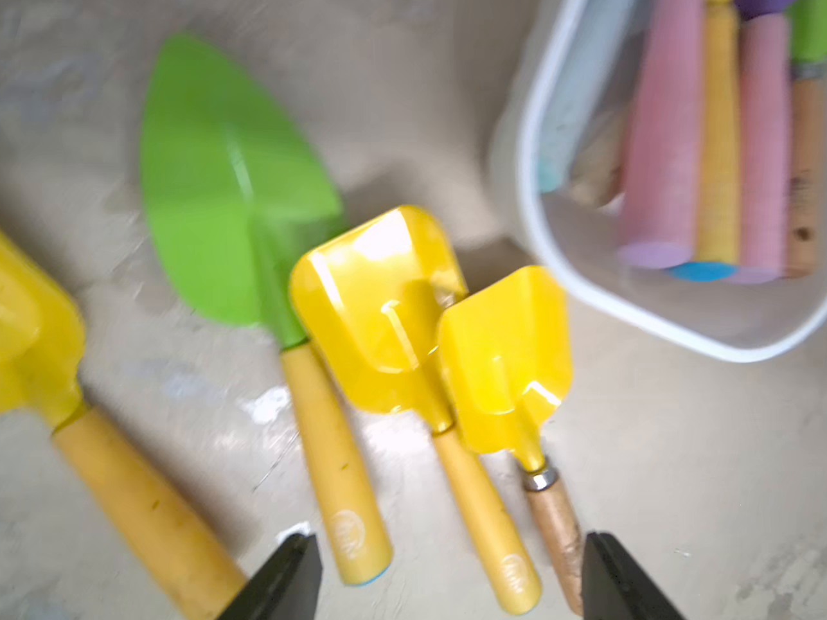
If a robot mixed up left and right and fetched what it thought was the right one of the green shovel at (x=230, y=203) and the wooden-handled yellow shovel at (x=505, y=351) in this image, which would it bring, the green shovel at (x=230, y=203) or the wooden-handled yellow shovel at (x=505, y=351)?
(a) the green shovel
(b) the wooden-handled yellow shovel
a
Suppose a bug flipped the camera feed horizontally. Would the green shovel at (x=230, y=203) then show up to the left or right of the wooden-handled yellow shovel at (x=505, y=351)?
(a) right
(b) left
a
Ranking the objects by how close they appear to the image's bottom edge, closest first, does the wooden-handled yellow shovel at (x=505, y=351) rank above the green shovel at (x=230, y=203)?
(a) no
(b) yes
b
